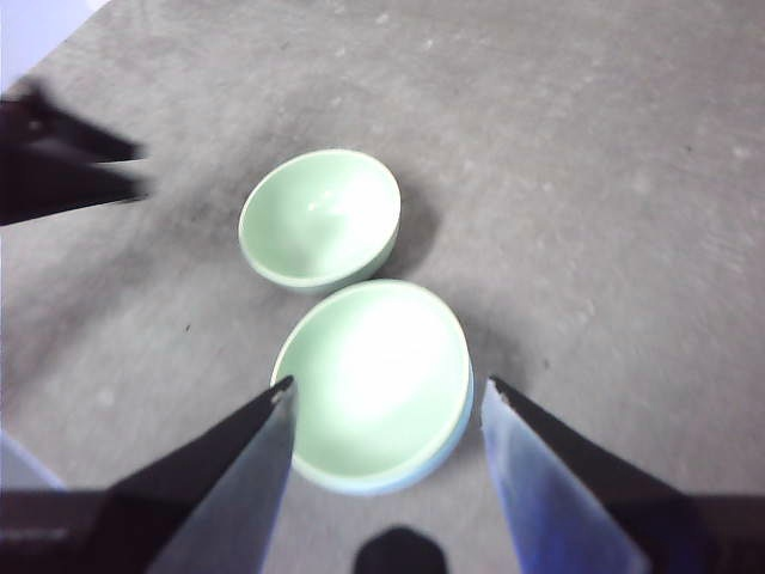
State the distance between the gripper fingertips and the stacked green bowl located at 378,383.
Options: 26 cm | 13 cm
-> 26 cm
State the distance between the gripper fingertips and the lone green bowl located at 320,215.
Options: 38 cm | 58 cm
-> 38 cm
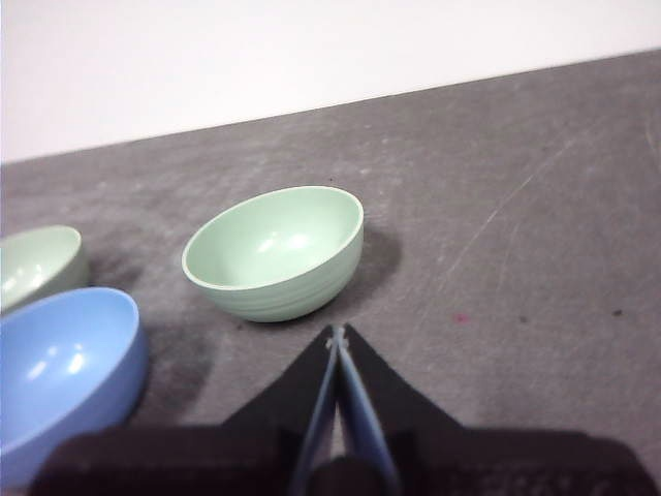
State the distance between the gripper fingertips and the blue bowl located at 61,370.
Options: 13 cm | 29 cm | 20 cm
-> 29 cm
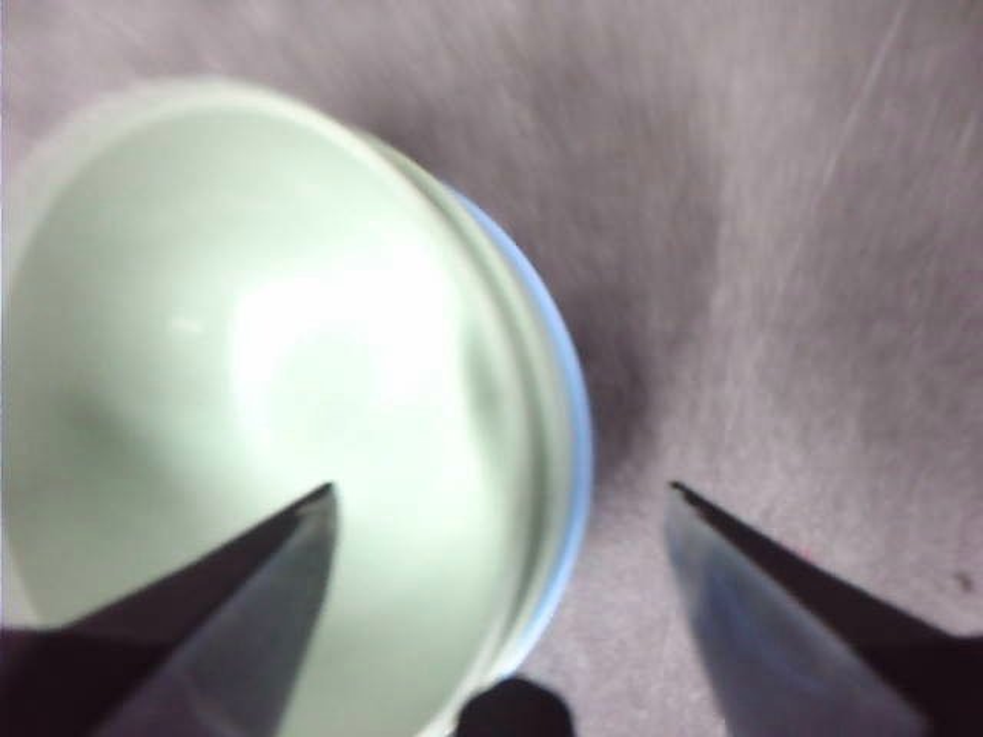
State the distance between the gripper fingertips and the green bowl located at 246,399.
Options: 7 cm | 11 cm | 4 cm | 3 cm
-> 11 cm
